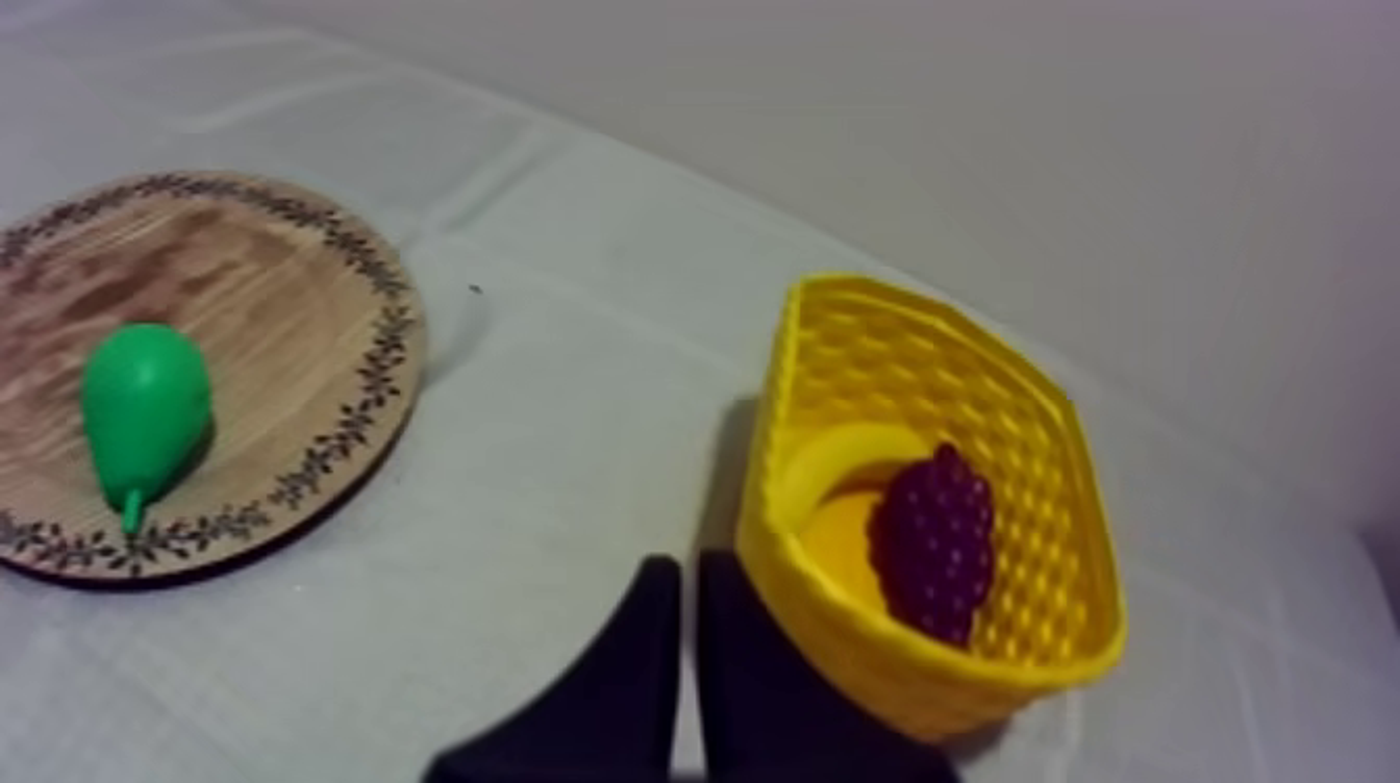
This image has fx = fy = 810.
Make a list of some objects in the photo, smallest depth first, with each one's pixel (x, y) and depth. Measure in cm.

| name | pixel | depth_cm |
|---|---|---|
| green toy pear | [146, 402] | 27.1 |
| purple grape bunch | [932, 554] | 39.0 |
| round wooden plate | [309, 325] | 39.4 |
| yellow banana | [832, 459] | 41.7 |
| yellow basket | [846, 348] | 43.8 |

